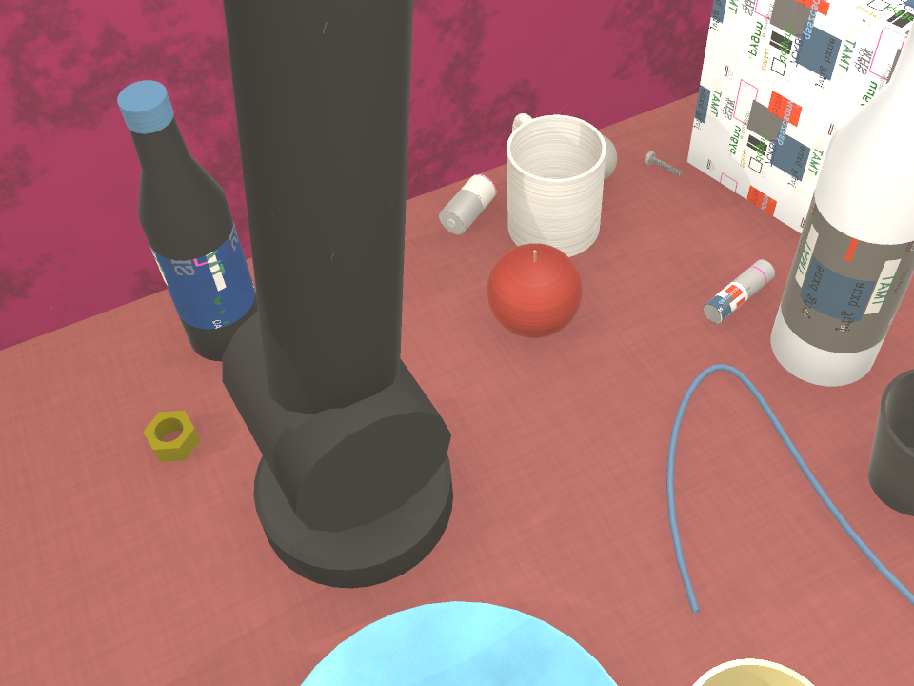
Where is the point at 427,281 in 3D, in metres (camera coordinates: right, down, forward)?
(-0.024, -0.050, 0.834)

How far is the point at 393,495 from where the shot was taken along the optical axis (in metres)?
0.62

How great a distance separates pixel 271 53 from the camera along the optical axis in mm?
401

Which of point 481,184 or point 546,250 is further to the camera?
point 481,184

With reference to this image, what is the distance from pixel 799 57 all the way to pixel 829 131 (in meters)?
0.06

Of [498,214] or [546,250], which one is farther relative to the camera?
[498,214]

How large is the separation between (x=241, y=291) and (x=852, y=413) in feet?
1.47

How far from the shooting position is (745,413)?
0.74m

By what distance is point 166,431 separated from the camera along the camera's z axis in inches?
29.65

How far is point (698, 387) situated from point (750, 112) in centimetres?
22.7

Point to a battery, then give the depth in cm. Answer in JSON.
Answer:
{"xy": [467, 204], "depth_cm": 85.2}

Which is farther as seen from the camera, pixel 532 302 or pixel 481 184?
pixel 481 184

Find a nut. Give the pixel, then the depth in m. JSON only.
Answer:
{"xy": [168, 426], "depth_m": 0.751}

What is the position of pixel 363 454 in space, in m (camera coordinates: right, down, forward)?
(-0.052, 0.062, 0.572)

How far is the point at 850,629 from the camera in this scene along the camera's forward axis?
25.20 inches

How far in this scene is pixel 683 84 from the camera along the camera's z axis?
1.19 m

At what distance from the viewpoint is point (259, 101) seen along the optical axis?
42.1 centimetres

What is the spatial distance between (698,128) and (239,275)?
0.40 metres

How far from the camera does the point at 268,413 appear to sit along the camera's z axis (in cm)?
58.5
